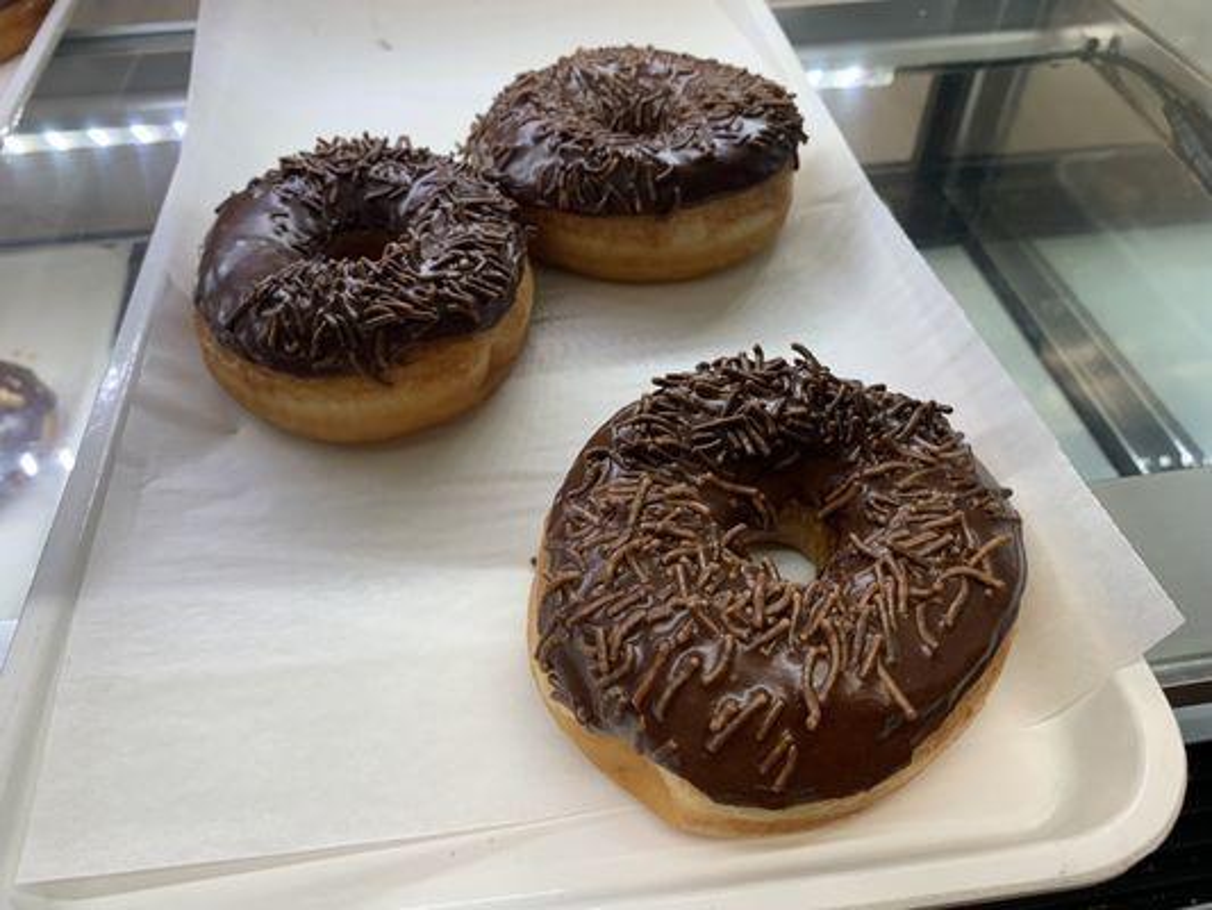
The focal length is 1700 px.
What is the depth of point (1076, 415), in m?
0.38
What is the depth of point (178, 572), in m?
0.35
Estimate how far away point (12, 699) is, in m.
0.32
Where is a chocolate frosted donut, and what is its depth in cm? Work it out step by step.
Pixel: (756, 635)
Edges: (555, 713), (983, 472)
Apparent size = √((983 - 555)² + (713 - 472)²) = 491 px
Physical size ≈ 9.0 cm
Distance = focal length · physical size / apparent size = 1700 · 9.0 / 491 = 31.2 cm
